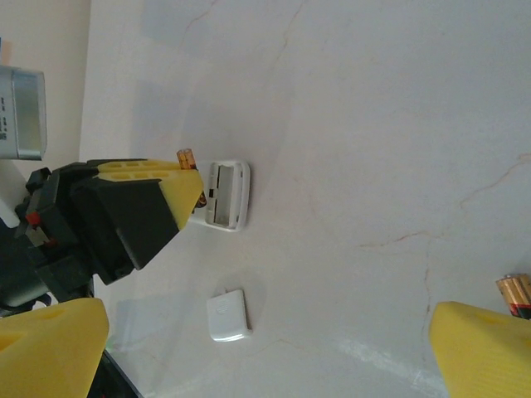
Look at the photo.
The range from the camera to the battery at 515,286 is 0.121 metres.
The TCP must translate sideways to align with the battery at 515,286, by 0.092 metres right.
